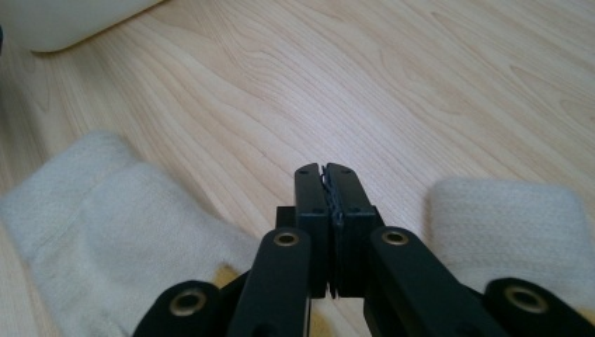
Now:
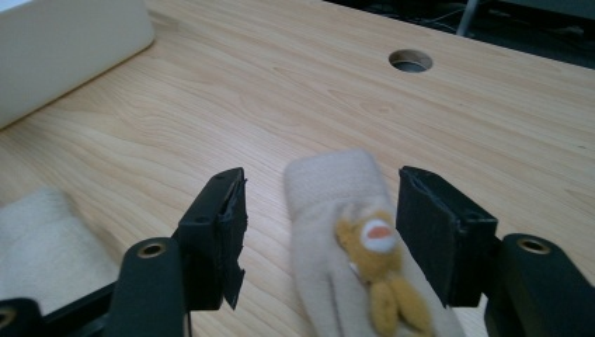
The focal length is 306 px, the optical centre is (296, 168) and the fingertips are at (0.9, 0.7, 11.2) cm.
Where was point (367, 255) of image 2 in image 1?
out of view
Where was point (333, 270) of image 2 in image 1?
out of view
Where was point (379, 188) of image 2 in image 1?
[591, 268]
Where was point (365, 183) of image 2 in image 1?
[571, 254]
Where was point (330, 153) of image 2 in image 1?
[515, 184]
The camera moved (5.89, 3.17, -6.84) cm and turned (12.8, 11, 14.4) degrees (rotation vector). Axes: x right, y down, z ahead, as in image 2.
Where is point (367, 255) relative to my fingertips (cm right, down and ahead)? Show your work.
In image 1: out of view, so can't triangulate
Estimated depth ≈ 17.7 cm
Right of the camera = (x - centre x) * depth / focal length = (367 - 296) * 17.7 / 306 = 4.1 cm
Down from the camera = (y - centre y) * depth / focal length = (255 - 168) * 17.7 / 306 = 5.0 cm
Offset = (right, down, depth) - fingertips = (4.1, 5.0, 17.7) - (0.9, 0.7, 11.2) = (3.2, 4.3, 6.5) cm
Would closing now pinch that exact spot? no
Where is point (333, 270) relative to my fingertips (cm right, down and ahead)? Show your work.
In image 1: out of view, so can't triangulate
Estimated depth ≈ 18.2 cm
Right of the camera = (x - centre x) * depth / focal length = (333 - 296) * 18.2 / 306 = 2.2 cm
Down from the camera = (y - centre y) * depth / focal length = (270 - 168) * 18.2 / 306 = 6.1 cm
Offset = (right, down, depth) - fingertips = (2.2, 6.1, 18.2) - (0.9, 0.7, 11.2) = (1.3, 5.4, 7.0) cm
Would closing now pinch that exact spot? no
